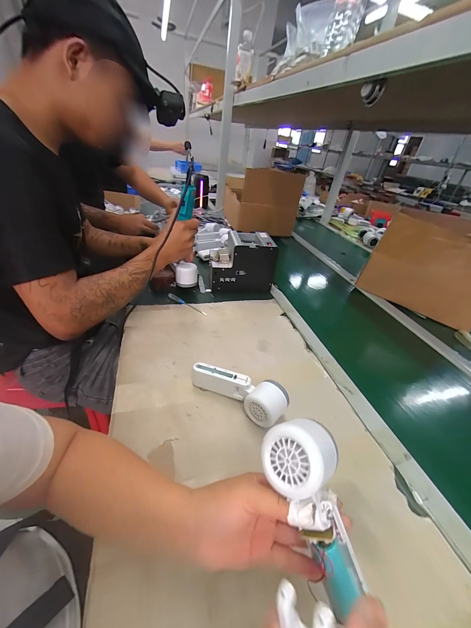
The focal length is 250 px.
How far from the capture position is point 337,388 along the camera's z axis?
483mm

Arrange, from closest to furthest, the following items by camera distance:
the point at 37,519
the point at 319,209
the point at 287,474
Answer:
the point at 287,474 < the point at 37,519 < the point at 319,209

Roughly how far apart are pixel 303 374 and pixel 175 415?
0.842 feet

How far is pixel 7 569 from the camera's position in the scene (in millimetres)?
272

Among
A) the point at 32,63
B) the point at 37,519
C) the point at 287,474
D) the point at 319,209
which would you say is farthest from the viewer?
the point at 319,209

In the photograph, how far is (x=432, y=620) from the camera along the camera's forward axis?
0.251m

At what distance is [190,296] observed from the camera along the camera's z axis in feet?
2.330

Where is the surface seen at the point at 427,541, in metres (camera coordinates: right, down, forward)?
(0.233, 0.277, 0.304)

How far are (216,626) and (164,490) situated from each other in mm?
131

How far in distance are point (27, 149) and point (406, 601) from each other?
798mm

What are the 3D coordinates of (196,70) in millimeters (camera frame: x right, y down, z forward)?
(-330, -2078, 2127)

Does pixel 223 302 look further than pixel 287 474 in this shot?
Yes

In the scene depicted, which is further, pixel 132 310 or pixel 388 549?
pixel 132 310

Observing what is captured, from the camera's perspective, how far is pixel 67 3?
0.417 meters

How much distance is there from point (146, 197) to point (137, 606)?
124.7cm

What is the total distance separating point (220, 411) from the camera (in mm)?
422

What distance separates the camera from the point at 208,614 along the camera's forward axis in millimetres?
238

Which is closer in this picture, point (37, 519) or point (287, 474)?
point (287, 474)

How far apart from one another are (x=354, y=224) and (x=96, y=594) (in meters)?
1.857

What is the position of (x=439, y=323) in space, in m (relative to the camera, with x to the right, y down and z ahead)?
(0.605, 0.027, 0.741)

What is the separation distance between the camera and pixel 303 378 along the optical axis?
0.496 metres

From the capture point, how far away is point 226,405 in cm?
42.8

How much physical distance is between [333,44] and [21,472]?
3.032 feet
